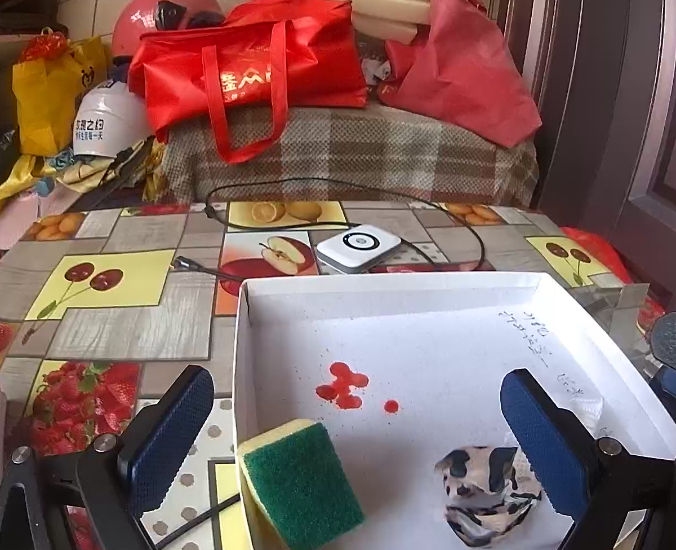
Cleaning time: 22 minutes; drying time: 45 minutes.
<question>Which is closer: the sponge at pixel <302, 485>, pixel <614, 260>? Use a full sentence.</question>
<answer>For the sponge at pixel <302, 485> versus pixel <614, 260>, closer to the camera is the sponge at pixel <302, 485>.</answer>
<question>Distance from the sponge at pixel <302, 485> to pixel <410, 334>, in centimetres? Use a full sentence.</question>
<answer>As the crow flies, pixel <410, 334> to the sponge at pixel <302, 485> is 17.5 centimeters.</answer>
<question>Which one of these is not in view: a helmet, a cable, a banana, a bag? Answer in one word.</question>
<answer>Banana</answer>
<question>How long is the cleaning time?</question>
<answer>The cleaning time is 22 minutes.</answer>
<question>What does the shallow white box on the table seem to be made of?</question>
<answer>It seems to be made of cardboard.</answer>
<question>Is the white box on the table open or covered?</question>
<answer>The white box is open.</answer>
